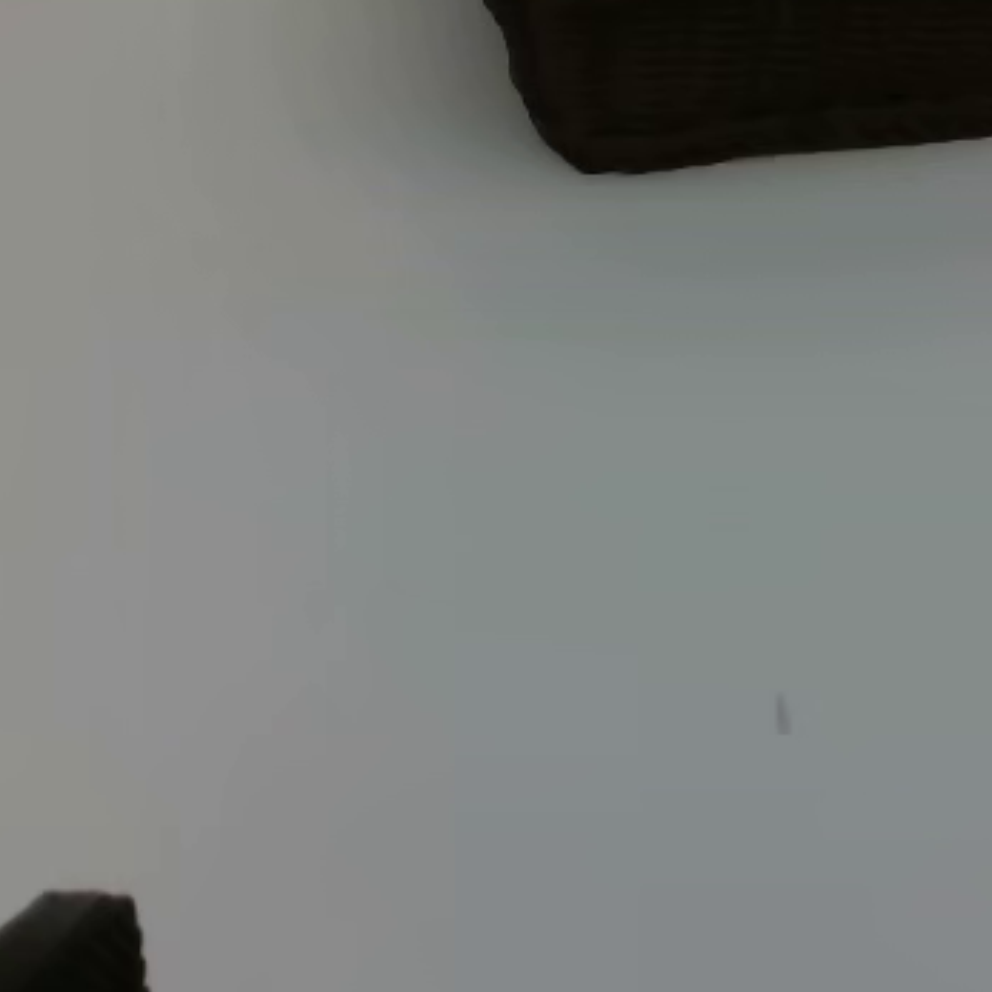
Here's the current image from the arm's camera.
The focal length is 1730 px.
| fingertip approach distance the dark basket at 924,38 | 34.2cm. |
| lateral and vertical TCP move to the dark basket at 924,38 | Right 6.6cm, up 1.5cm. |
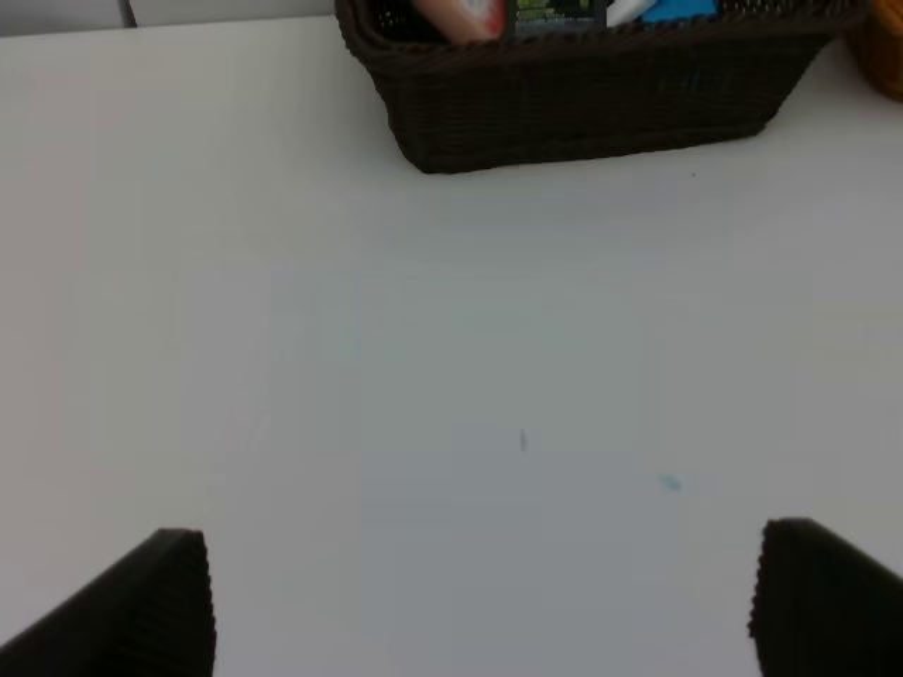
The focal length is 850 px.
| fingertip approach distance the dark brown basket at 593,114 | 33.7cm. |
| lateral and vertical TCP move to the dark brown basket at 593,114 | Right 6.6cm, up 1.3cm. |
